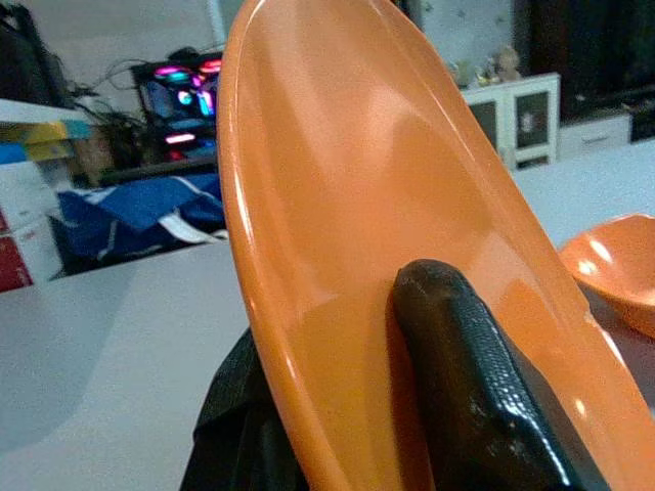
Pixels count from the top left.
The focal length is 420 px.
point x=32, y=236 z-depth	0.623 meters.
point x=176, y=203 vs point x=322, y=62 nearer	Point x=322, y=62.
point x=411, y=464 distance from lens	0.073 meters.
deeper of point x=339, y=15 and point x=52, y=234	Point x=52, y=234.
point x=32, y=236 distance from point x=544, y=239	0.695 meters.
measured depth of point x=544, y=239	0.203 meters.
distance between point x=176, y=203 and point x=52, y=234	0.203 meters.
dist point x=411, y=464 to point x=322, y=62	0.109 meters.
